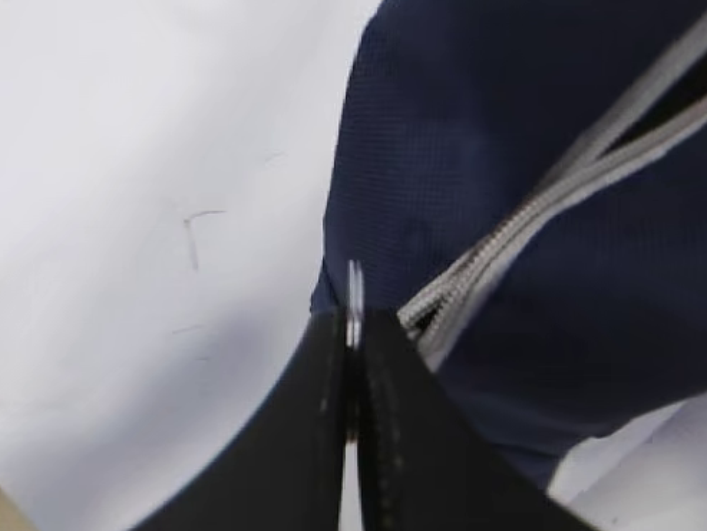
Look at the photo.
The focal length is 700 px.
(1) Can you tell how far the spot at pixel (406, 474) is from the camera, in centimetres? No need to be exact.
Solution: 7cm
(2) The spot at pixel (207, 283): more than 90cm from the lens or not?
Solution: no
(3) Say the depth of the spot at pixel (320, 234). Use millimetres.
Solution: 365mm
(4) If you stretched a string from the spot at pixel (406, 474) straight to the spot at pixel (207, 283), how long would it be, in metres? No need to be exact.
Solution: 0.30m
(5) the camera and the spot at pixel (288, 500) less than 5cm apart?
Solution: no
